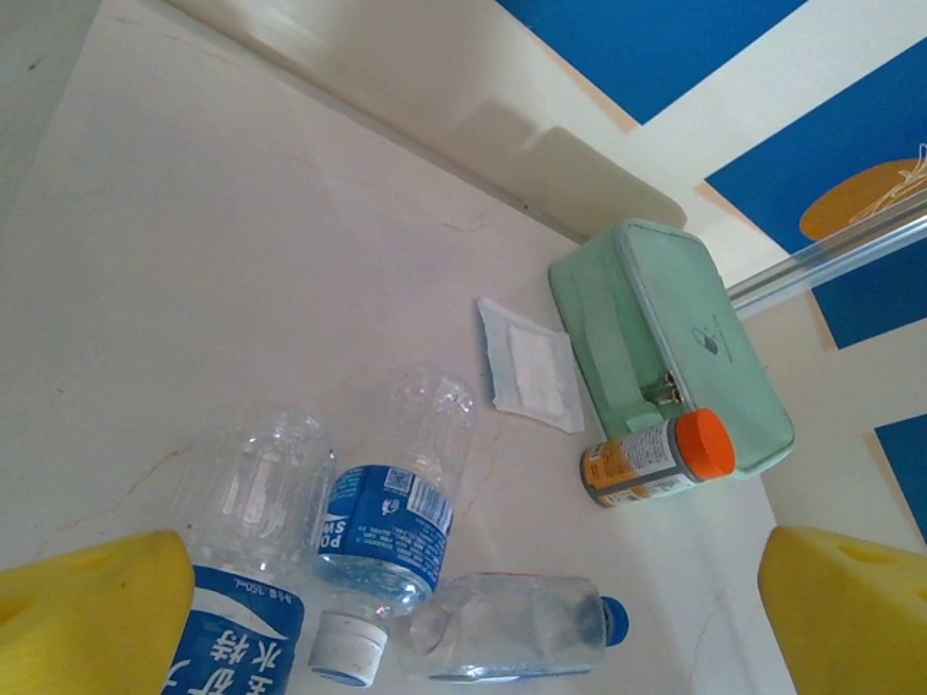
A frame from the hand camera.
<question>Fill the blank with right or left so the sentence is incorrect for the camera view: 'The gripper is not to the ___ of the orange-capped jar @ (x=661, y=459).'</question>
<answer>left</answer>
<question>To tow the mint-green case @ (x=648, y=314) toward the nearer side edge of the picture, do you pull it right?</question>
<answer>yes</answer>
